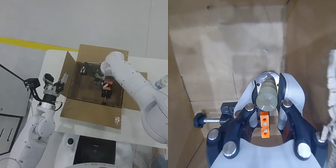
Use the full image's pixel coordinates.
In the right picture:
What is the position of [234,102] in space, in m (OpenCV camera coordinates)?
(-0.039, 0.043, 0.241)

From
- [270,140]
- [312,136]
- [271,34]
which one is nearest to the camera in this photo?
[312,136]

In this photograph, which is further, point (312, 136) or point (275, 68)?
point (275, 68)

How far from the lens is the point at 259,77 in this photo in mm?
207

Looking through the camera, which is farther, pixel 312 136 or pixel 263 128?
pixel 263 128

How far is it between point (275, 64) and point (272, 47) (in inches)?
1.38

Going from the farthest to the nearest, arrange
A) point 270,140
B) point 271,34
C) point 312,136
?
point 270,140 > point 271,34 > point 312,136

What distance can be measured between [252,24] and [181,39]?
136 millimetres

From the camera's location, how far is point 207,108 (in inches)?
9.93

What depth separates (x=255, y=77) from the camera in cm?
21.7

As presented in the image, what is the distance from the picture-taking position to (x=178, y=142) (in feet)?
0.719

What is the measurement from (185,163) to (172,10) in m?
0.294

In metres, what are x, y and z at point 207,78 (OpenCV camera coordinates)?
(-0.093, -0.010, 0.224)

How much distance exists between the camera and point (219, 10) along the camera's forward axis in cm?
17.2

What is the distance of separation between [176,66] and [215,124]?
15.6 centimetres

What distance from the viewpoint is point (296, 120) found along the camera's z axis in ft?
0.241

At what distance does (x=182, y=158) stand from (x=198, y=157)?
0.037 meters

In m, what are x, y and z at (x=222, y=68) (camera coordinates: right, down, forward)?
(-0.060, -0.029, 0.214)

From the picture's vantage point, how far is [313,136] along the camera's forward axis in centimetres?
6.7

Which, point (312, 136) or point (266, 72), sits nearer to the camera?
point (312, 136)

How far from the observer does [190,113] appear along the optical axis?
0.252 meters

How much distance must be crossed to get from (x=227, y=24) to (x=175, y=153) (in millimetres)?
261

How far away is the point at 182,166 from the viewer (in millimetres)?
224
